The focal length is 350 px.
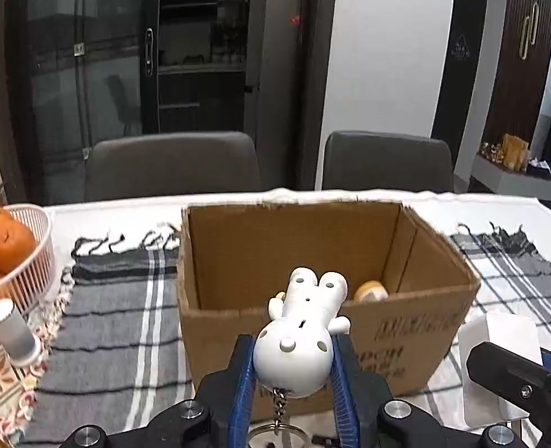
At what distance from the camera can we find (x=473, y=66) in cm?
249.6

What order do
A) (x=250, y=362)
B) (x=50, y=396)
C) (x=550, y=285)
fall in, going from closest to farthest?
(x=250, y=362) < (x=50, y=396) < (x=550, y=285)

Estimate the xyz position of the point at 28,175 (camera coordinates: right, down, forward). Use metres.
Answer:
(-1.267, -0.283, 1.438)

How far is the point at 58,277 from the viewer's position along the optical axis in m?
0.44

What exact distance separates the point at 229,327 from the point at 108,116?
151.0 cm

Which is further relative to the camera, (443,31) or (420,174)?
(443,31)

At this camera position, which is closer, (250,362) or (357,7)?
(250,362)

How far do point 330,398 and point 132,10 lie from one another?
60.80 inches

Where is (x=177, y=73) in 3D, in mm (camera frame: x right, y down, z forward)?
(-931, -1428, 2961)

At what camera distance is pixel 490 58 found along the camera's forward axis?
2.25m

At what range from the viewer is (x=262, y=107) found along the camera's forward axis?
1.63 metres

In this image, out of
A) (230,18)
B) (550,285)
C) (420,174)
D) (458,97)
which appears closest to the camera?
(550,285)

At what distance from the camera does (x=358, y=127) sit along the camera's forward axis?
1.52 metres

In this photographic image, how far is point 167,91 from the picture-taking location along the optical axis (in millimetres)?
3022

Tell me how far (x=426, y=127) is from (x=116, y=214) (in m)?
1.50

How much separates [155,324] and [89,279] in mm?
144

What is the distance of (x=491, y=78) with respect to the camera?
2292mm

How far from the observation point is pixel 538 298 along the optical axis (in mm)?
445

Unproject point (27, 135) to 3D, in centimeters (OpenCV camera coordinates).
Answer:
(-121.5, -46.6, 134.0)

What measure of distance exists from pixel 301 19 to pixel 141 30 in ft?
2.35

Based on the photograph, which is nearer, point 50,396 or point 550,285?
point 50,396

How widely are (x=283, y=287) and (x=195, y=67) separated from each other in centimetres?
310.8

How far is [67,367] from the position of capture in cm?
30.5
